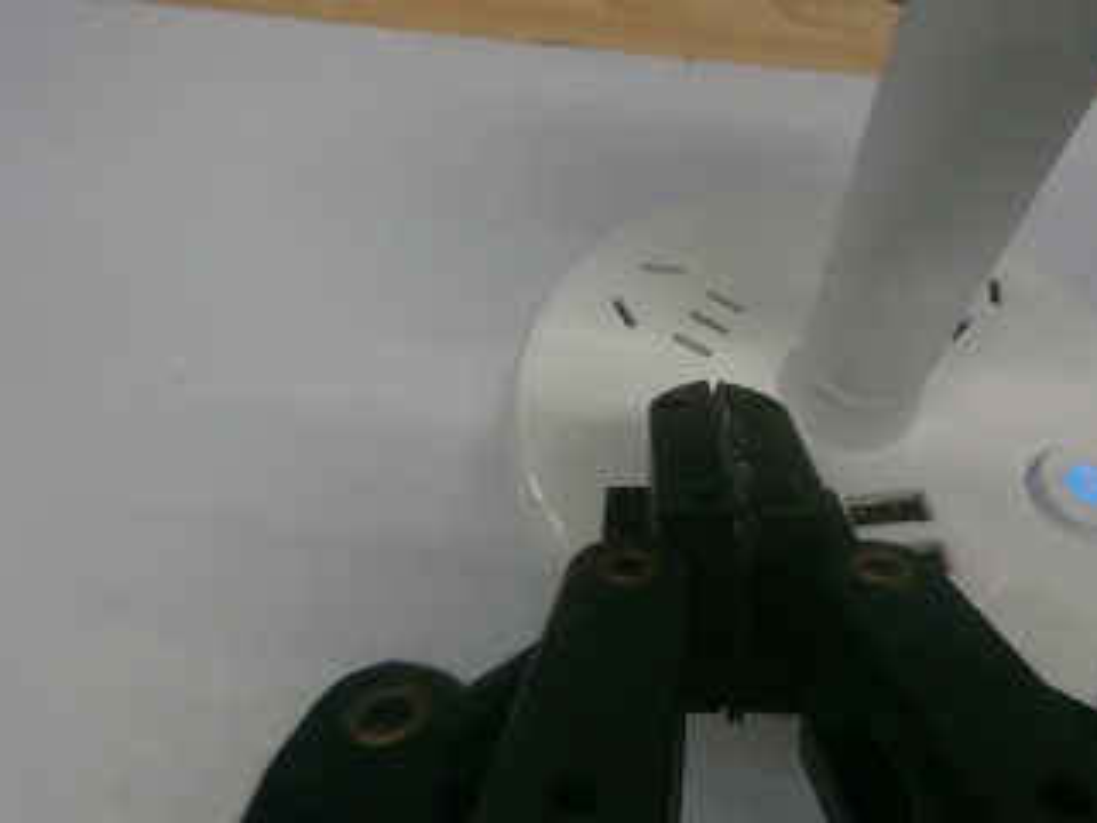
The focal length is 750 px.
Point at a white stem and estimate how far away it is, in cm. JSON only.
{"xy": [961, 190], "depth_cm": 8.5}
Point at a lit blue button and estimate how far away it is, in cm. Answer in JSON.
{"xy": [1085, 485], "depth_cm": 12.1}
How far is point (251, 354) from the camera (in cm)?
16.8
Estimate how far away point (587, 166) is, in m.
0.213
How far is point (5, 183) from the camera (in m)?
0.197
